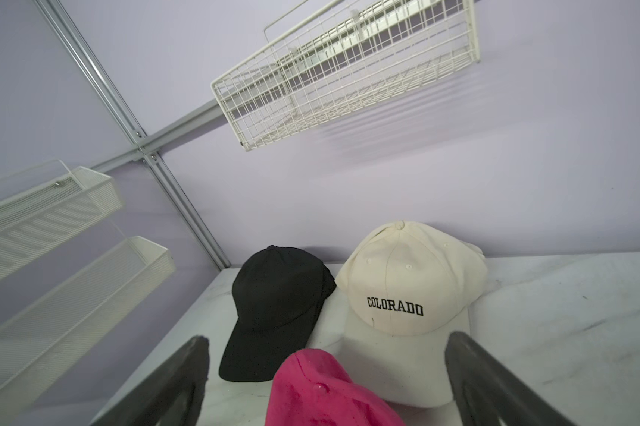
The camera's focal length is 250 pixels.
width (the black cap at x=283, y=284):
16 cm
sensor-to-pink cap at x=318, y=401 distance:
27 cm
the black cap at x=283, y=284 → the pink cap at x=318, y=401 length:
19 cm
